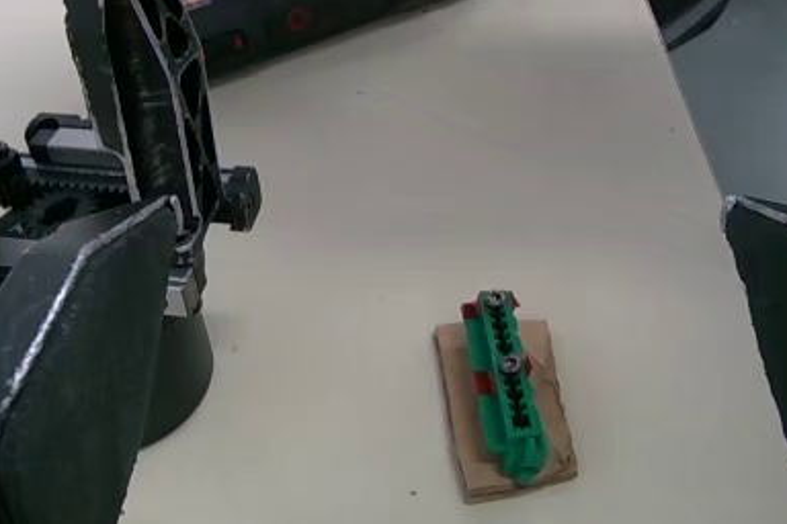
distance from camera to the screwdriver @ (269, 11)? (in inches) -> 12.5 inches.
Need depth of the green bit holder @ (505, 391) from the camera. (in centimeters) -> 18.8 centimeters.
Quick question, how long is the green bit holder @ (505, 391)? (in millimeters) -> 47 millimeters.
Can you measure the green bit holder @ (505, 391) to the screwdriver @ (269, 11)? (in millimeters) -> 187 millimeters.
